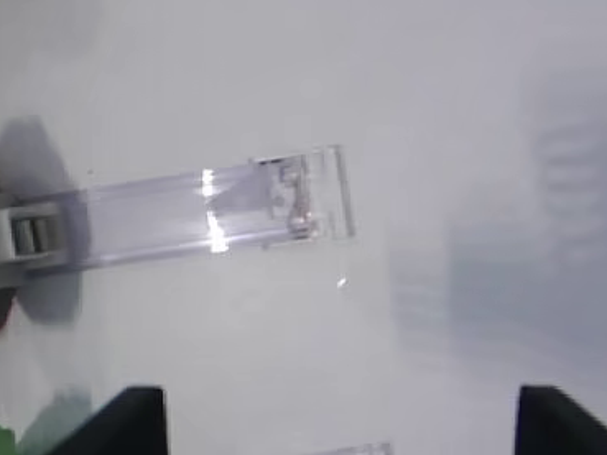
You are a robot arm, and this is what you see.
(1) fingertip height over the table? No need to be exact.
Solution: 204mm
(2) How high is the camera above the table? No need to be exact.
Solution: 325mm
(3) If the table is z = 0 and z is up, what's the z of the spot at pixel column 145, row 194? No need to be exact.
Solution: 0mm
